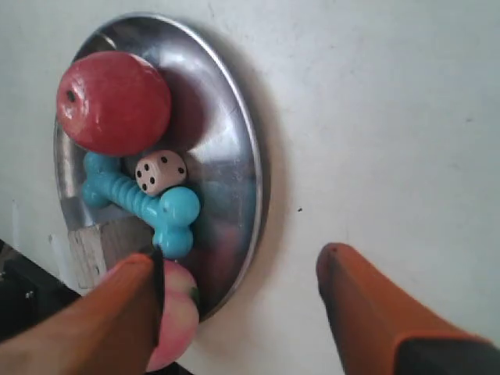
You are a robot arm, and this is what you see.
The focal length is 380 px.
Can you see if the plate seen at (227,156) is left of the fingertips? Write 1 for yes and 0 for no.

1

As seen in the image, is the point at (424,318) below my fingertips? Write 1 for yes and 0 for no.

1

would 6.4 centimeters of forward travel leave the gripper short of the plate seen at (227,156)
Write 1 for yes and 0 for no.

1

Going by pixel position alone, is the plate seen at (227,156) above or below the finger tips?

above

